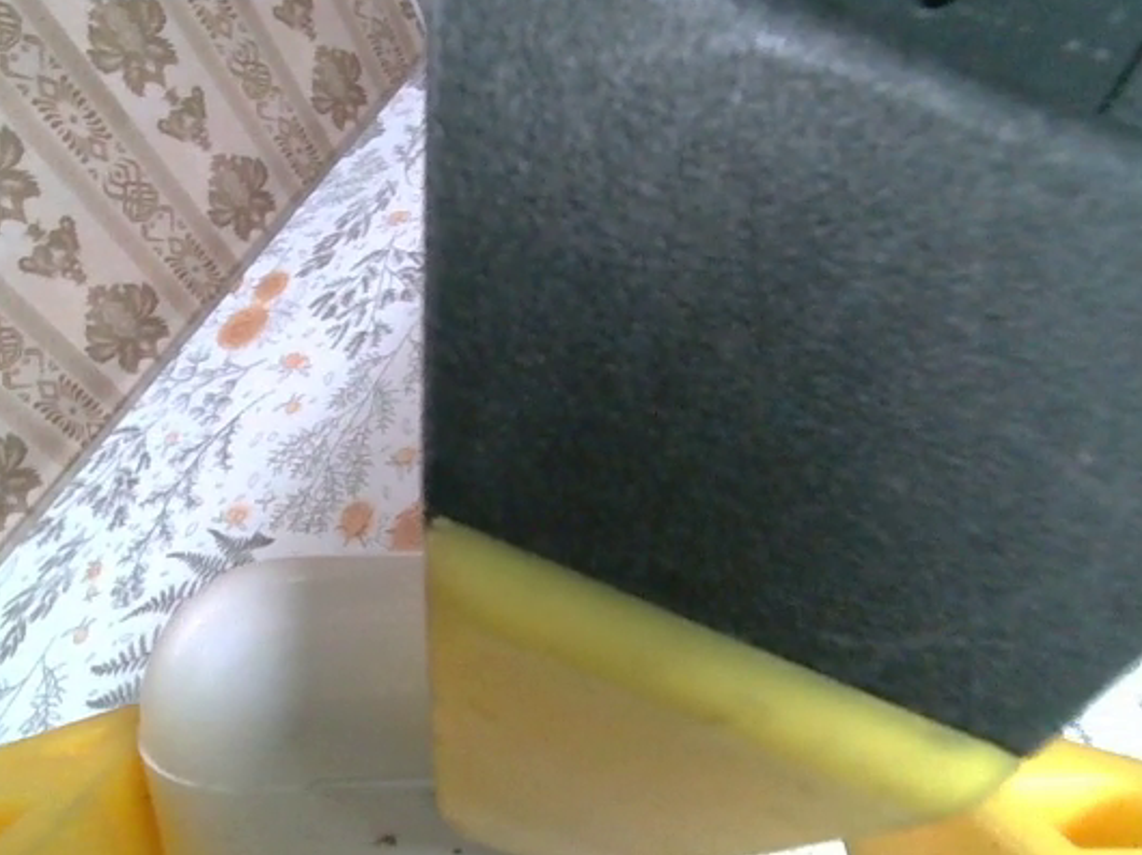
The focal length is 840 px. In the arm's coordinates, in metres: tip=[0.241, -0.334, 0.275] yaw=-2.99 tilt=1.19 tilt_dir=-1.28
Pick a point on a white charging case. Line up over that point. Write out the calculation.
White charging case: pixel (285, 735)
Going straight down, the gripper lands at: (516, 736)
Gap right in the picture: about -0.011 m
Gap up in the picture: about -0.010 m
Picture right, in the arm's axes = (cos(yaw), sin(yaw)) = (cos(-2.99), sin(-2.99)) = (-0.989, -0.151)
Picture up, in the arm's axes = (-sin(yaw), cos(yaw)) = (0.151, -0.989)
Move = gap right * picture right + gap up * picture up = -0.011 * (-0.989, -0.151) + (-0.010) * (0.151, -0.989) = (0.009, 0.012) m
Target = tip + move = (0.241, -0.334) + (0.009, 0.012) = (0.250, -0.322) m
Length of the move = sqrt(0.009^2 + 0.012^2) = 0.015 m
Lined up before moving (within 0.02 m)? 0.015 < 0.02, so yes
